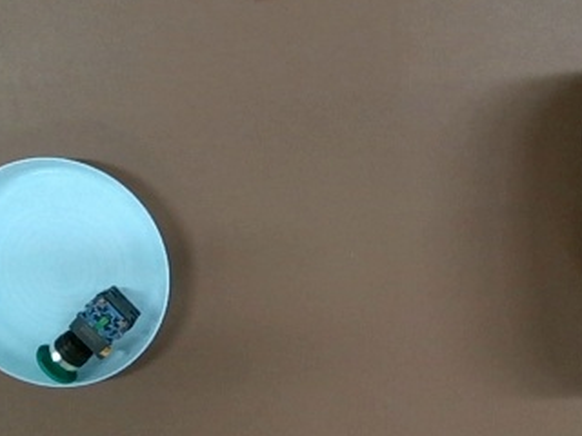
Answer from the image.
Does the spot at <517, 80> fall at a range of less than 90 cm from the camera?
Yes
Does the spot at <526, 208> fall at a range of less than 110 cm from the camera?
Yes
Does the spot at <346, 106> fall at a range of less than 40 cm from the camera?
No
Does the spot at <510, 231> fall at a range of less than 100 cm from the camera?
Yes
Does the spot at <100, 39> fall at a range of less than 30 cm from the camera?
No
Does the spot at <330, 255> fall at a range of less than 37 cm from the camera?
No
